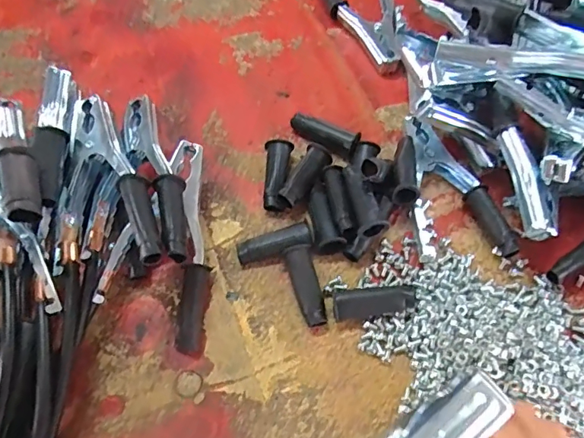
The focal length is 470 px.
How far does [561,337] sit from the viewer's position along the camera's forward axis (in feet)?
1.177

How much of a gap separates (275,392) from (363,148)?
0.216m

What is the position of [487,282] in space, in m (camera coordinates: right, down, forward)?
(0.156, 0.051, 0.376)

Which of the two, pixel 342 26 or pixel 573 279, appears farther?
pixel 342 26

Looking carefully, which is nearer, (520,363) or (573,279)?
(520,363)

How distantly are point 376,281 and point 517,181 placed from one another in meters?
0.136

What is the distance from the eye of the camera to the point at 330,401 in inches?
13.22

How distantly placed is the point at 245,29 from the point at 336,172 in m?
0.210

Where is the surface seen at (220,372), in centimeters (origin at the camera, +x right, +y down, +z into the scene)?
(-5.2, 11.1, 34.2)

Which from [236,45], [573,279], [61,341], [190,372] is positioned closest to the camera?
[61,341]

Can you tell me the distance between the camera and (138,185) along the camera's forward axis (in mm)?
317

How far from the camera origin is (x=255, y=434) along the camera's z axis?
324 millimetres

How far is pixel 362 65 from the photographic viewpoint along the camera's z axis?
18.86 inches

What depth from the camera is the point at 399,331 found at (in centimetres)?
35.3

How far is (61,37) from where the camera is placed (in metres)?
0.483

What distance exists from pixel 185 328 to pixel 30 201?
0.435ft

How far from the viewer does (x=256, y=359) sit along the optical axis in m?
0.347

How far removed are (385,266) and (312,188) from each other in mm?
89

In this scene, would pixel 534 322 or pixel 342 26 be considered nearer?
pixel 534 322

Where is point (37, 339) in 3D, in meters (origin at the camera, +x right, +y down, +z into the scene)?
(-0.163, 0.077, 0.304)

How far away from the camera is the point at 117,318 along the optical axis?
355mm

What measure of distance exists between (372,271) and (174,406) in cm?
17.7

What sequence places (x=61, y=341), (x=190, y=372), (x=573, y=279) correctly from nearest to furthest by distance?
(x=61, y=341)
(x=190, y=372)
(x=573, y=279)
